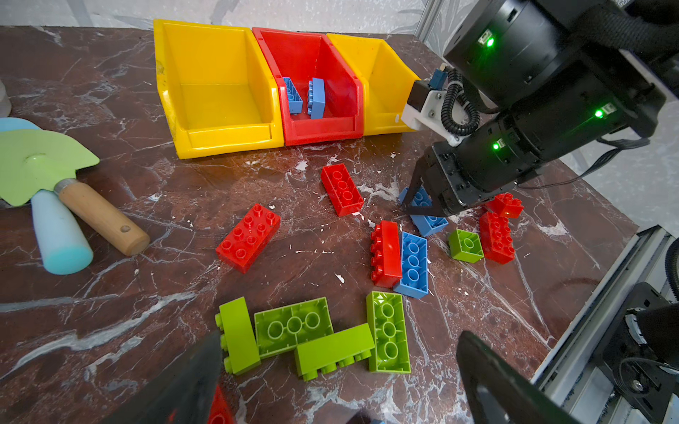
Operator: If this photo were mirrored left-to-right, would the long red lego at (x=248, y=237) then appear to the right of the blue brick at (x=413, y=286)?
A) yes
B) no
Robot: A
Operator: Which sideways error, right or left from the camera's view, does the gripper have when the long red lego at (x=248, y=237) is the reference?
A) right
B) left
Robot: A
